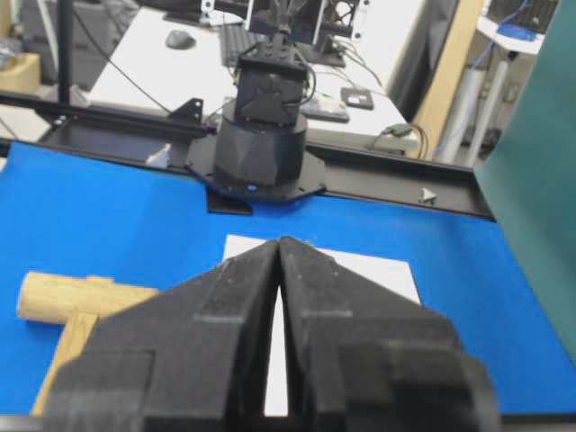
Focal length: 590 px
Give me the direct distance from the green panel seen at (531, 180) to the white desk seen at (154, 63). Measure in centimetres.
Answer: 89.4 cm
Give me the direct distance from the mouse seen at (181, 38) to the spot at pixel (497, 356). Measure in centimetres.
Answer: 113.0 cm
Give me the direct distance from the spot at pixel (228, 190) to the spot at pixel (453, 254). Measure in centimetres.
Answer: 29.0 cm
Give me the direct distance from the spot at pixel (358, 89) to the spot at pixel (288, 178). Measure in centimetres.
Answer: 73.4 cm
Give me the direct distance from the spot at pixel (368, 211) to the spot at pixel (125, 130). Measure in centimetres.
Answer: 39.3 cm
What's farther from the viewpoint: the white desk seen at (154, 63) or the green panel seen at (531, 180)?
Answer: the white desk
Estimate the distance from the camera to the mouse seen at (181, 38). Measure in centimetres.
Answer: 142.2 cm
